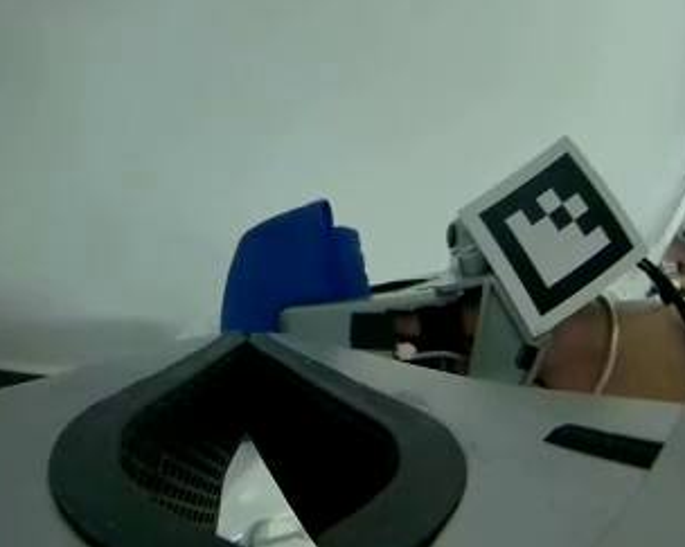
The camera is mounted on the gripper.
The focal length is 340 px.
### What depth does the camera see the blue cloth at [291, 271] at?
Roughly 23.2 cm

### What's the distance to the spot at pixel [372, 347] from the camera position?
Roughly 19.4 cm

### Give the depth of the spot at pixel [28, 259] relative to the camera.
Roughly 35.5 cm

